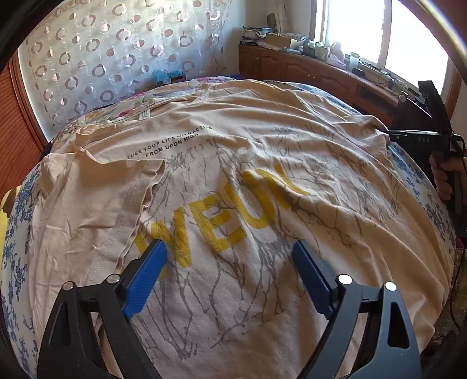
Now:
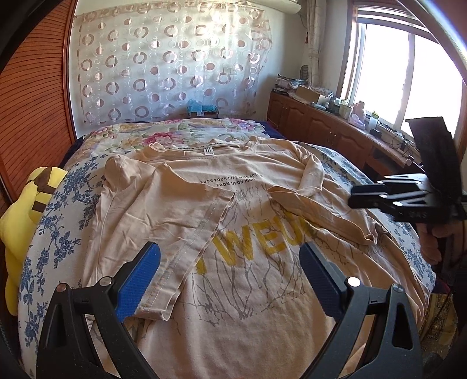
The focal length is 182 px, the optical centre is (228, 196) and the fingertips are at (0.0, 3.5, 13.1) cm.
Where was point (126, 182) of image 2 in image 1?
[52, 184]
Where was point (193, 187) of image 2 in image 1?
[113, 168]
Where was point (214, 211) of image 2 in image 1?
[133, 196]
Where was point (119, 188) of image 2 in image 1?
[48, 194]
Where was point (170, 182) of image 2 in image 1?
[88, 169]
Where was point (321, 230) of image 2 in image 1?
[306, 195]
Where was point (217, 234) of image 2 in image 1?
[140, 230]
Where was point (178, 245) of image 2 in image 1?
[90, 258]
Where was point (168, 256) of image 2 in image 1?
[81, 276]
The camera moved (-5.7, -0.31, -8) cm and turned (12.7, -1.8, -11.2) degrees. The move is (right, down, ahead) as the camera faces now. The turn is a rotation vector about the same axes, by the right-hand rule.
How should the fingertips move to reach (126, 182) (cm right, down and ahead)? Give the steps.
In image 1: (52, 184)
Lens distortion: too large to triangulate
Depth: about 22.8 cm
Right of the camera: about -14.6 cm
Down from the camera: about -2.0 cm
Offset = (right, down, depth) - fingertips = (-14.6, -2.0, 22.8) - (0.0, 3.5, 13.1) = (-14.6, -5.5, 9.7) cm
Between the fingers? no
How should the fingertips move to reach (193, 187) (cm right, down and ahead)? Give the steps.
In image 1: (113, 168)
Lens distortion: too large to triangulate
Depth: about 23.4 cm
Right of the camera: about -4.7 cm
Down from the camera: about -1.1 cm
Offset = (right, down, depth) - fingertips = (-4.7, -1.1, 23.4) - (0.0, 3.5, 13.1) = (-4.7, -4.6, 10.3) cm
Between the fingers? no
